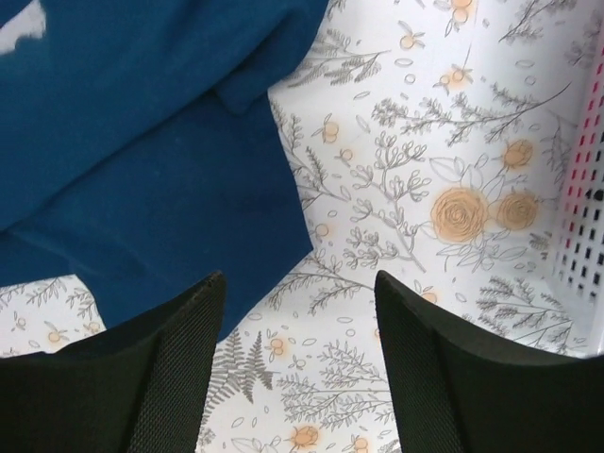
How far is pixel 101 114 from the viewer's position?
8.26 inches

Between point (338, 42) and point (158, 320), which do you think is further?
point (338, 42)

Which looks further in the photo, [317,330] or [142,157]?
[317,330]

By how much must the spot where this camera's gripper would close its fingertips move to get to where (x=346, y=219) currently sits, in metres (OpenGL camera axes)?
(0.033, 0.027, -0.112)

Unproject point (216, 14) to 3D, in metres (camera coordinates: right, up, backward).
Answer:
(-0.047, 0.119, -0.202)

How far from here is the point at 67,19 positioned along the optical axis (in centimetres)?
20.7

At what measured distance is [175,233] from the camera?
25.1 cm

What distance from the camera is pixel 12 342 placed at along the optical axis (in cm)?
28.3

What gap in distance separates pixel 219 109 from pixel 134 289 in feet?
0.467

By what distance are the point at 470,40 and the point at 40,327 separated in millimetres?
370

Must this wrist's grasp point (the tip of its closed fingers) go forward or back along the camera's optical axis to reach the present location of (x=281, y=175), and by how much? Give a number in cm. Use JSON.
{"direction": "forward", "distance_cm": 10.2}

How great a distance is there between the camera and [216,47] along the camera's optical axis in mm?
203

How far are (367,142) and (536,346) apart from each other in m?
0.200

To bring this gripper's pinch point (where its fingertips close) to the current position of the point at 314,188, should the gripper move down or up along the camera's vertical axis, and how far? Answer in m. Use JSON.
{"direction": "up", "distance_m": 0.049}

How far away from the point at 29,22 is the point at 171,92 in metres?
0.104

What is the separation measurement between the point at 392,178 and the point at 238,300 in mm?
138

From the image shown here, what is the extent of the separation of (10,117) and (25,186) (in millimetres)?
41

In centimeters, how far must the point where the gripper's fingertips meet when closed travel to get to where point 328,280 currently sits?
12.4

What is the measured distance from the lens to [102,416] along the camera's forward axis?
0.061m

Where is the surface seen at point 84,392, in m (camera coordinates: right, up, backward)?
(-0.032, -0.024, -0.054)

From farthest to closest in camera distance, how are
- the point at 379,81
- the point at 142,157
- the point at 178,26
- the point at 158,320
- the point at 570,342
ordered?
the point at 570,342
the point at 379,81
the point at 142,157
the point at 178,26
the point at 158,320

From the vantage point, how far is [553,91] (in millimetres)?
243

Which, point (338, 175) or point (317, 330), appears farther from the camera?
point (317, 330)

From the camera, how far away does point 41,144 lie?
0.217m

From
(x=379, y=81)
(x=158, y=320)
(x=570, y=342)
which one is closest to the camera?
(x=158, y=320)

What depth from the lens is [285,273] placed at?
10.41 inches

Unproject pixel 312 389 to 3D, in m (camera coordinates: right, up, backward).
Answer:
(0.008, -0.123, -0.287)
